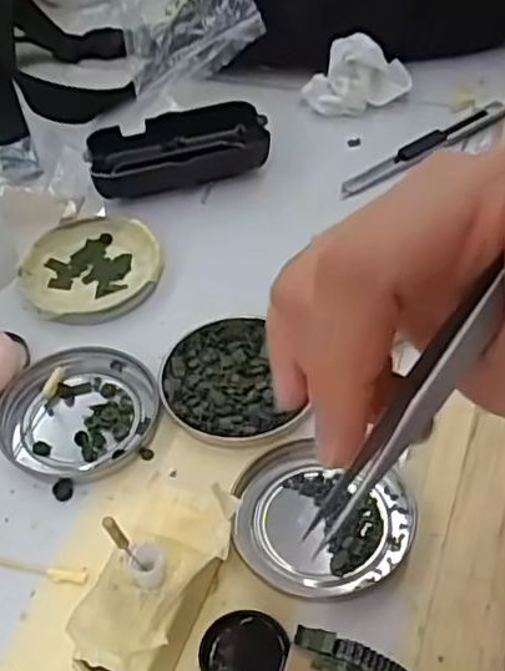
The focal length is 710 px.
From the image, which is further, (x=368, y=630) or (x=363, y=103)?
(x=363, y=103)

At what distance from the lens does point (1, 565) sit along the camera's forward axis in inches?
11.88

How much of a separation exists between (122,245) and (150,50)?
17.7 cm

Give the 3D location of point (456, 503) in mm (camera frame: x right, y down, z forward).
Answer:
(90, 75, 306)

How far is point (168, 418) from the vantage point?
0.345 meters

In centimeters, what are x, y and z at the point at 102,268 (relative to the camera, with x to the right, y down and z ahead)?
(-8.8, -3.6, 43.3)

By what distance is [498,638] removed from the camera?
267 mm

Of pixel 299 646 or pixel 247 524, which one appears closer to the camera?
pixel 299 646

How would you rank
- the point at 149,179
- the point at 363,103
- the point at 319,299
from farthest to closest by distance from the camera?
1. the point at 363,103
2. the point at 149,179
3. the point at 319,299

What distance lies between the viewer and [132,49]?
1.855 feet

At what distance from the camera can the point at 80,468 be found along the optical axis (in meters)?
0.334

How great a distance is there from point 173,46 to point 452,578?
1.348ft

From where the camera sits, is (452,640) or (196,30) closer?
(452,640)

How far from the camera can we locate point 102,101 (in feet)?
1.748

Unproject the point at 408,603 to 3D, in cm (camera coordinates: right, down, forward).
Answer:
(6.5, 11.1, 28.0)

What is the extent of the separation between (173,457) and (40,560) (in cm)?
7.8

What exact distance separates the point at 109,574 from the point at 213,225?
268 millimetres

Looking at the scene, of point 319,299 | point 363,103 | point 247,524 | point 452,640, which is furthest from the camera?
point 363,103

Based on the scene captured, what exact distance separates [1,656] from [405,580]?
17.2 centimetres

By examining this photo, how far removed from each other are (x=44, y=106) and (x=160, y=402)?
0.901 ft

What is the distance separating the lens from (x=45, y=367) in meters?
0.375

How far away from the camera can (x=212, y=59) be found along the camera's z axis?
20.73 inches

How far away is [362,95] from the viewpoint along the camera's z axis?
0.520m
